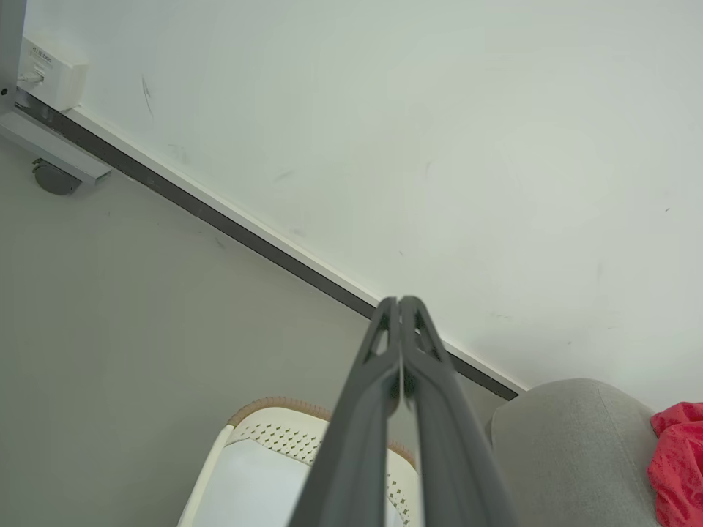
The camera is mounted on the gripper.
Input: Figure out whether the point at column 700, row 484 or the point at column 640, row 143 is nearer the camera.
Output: the point at column 700, row 484
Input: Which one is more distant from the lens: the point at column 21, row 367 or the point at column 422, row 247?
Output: the point at column 422, row 247
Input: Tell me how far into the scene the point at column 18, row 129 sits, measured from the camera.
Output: approx. 579 mm
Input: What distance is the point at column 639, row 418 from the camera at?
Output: approx. 517 mm
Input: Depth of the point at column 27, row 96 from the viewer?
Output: approx. 639 mm
